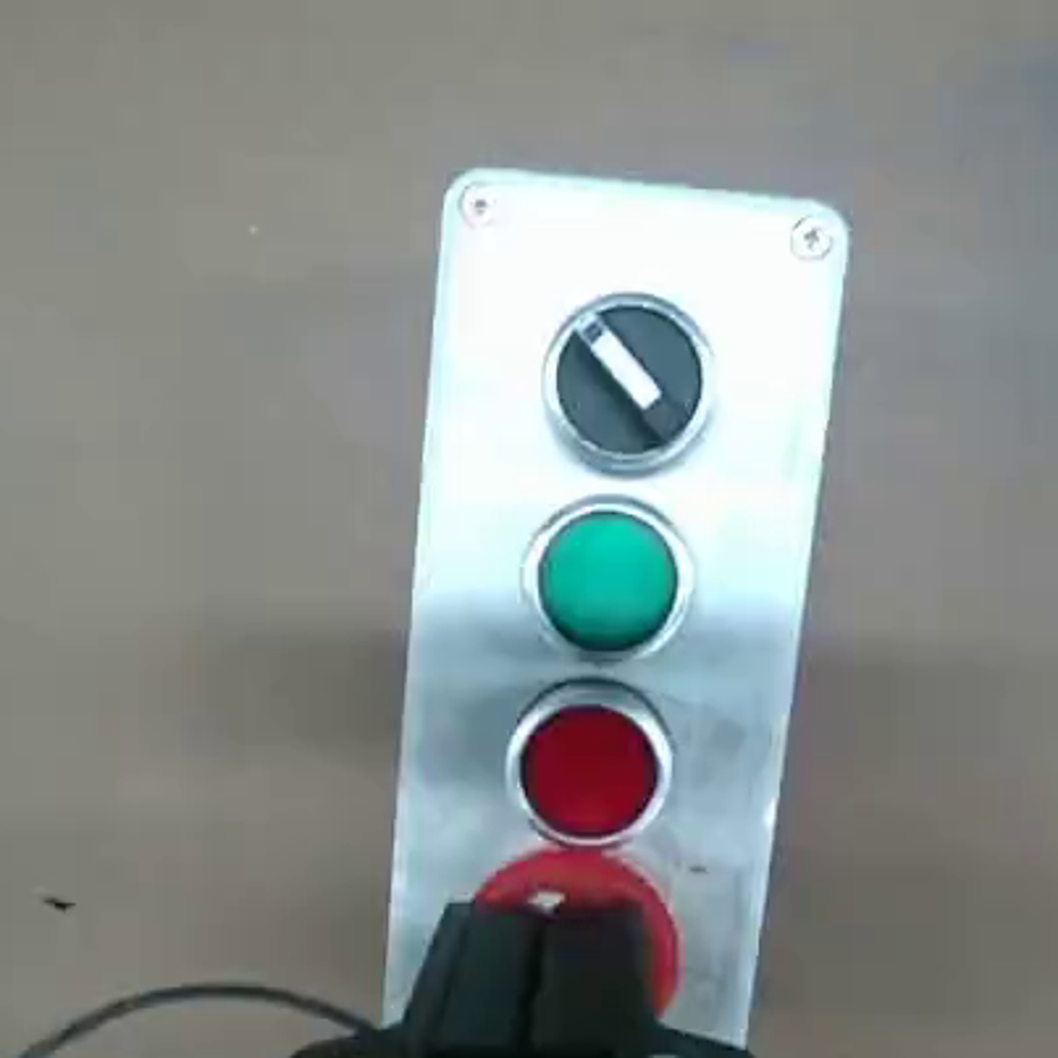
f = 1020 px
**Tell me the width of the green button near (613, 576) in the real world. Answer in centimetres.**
roughly 2.3 centimetres

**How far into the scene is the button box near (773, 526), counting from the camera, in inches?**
roughly 7.1 inches

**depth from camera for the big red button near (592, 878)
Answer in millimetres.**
roughly 175 millimetres

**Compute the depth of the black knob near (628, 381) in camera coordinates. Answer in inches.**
roughly 6.3 inches

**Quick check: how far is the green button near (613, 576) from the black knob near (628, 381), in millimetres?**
roughly 33 millimetres

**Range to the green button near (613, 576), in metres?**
roughly 0.173 metres

